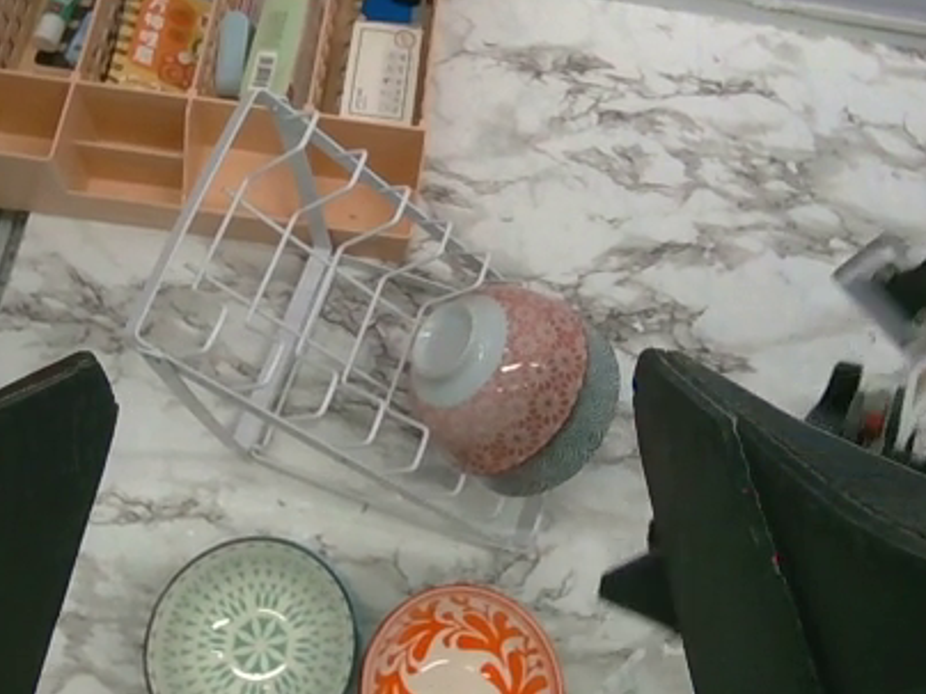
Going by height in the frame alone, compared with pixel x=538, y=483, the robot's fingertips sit higher.
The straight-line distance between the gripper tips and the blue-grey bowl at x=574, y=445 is 373 millimetres.
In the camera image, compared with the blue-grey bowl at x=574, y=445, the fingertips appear higher.
